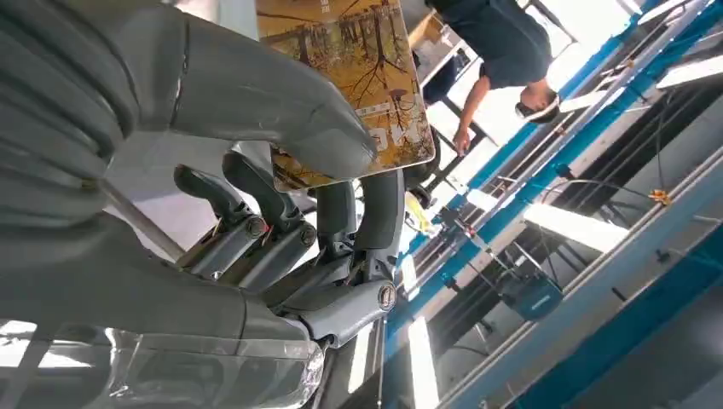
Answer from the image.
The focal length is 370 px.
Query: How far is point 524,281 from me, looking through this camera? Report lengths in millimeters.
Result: 1979 millimeters
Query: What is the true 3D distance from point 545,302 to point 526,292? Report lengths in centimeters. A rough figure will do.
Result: 10 centimeters
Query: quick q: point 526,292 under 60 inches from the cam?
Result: No
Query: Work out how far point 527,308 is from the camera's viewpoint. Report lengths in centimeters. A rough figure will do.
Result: 194 centimeters
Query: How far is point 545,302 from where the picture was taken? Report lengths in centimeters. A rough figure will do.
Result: 191 centimeters
